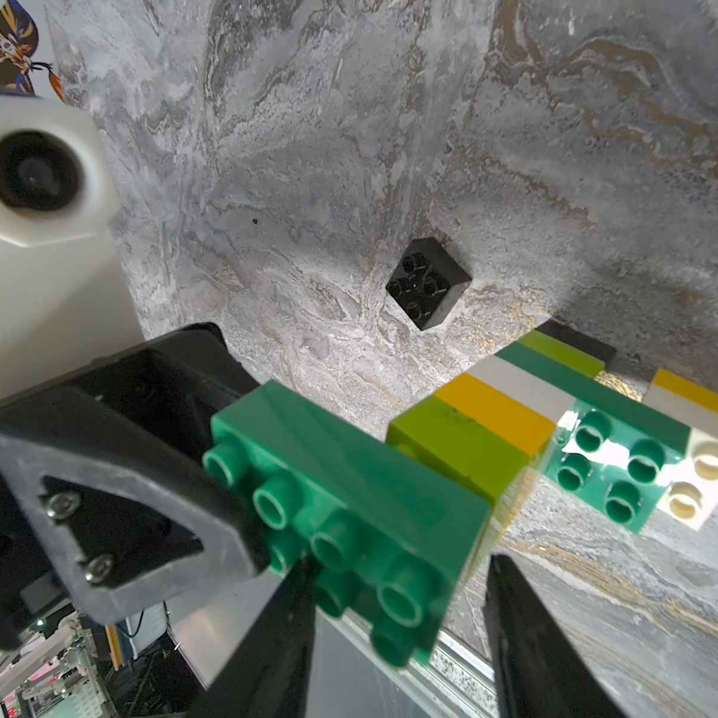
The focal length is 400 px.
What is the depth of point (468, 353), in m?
0.22
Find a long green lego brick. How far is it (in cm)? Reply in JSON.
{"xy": [350, 504], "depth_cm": 7.9}
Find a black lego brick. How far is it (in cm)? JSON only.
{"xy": [426, 285], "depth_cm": 20.1}
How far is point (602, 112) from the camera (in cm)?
15.5
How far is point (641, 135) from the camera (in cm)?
14.9
